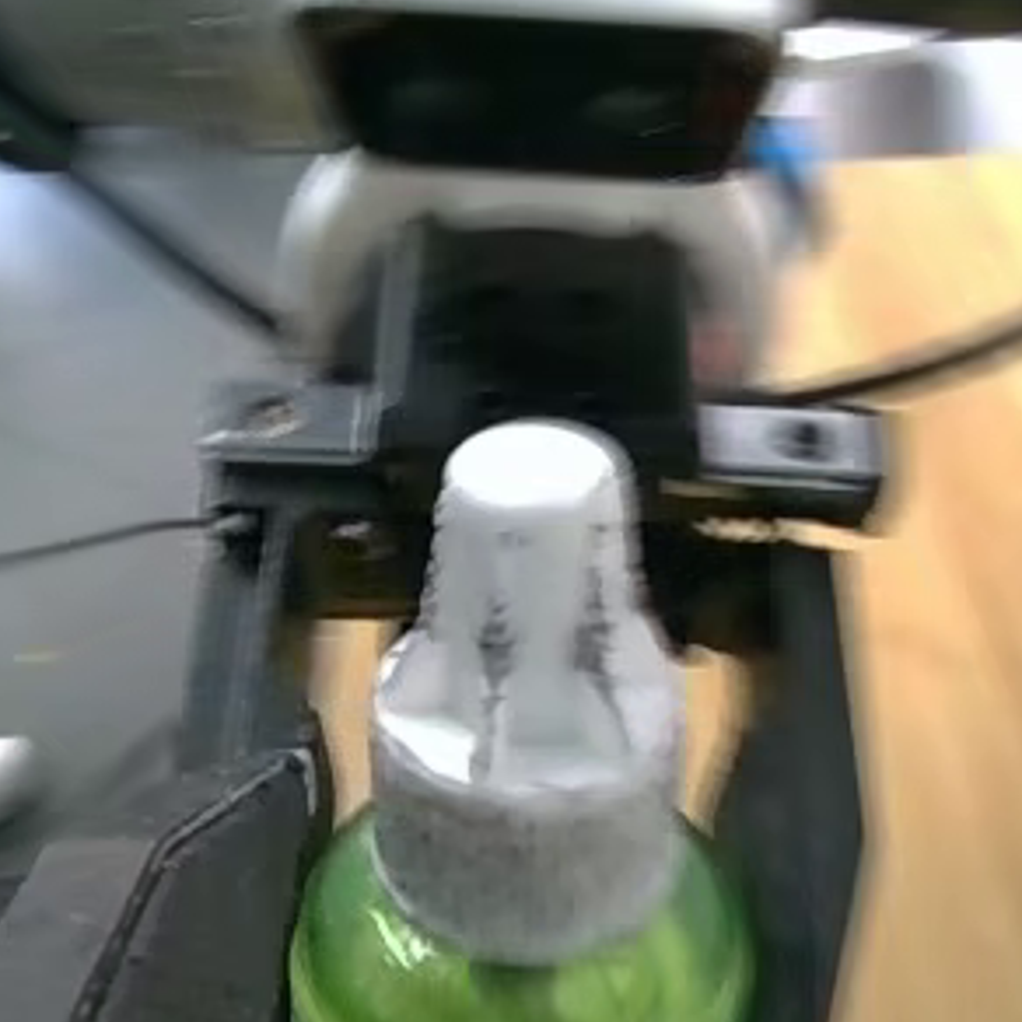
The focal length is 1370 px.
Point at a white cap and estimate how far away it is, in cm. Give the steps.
Position in the image: (533, 698)
Edge pixels: (526, 421), (526, 964)
Apparent size = 964 - 421 = 543 px
Actual size ~ 4.2 cm
Depth = focal length * actual size / apparent size = 1370 * 4.2 / 543 = 10.6 cm
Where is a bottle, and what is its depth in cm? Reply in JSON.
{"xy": [526, 957], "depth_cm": 10.7}
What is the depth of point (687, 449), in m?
0.15
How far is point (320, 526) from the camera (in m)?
0.15
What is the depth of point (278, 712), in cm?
14.1
